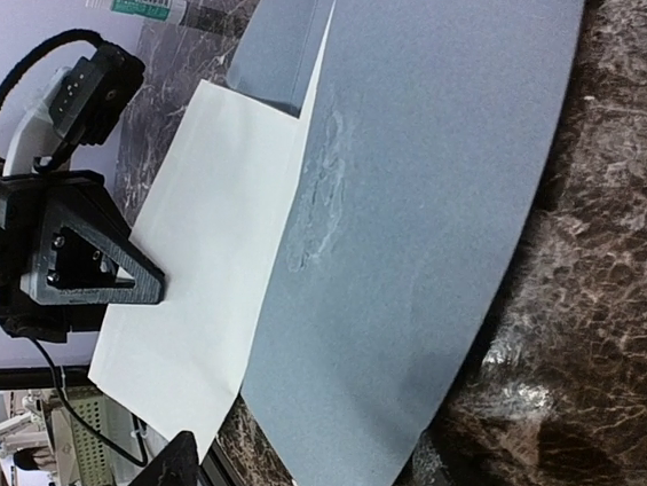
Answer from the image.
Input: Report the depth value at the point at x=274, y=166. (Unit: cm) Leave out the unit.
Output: 15.7
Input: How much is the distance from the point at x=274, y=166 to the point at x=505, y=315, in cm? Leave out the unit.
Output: 10.8
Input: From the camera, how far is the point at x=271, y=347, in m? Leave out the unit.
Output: 0.157
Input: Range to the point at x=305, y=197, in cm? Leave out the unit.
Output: 14.1
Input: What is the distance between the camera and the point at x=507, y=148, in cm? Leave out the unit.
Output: 8.2
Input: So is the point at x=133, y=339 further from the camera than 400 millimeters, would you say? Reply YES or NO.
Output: NO.
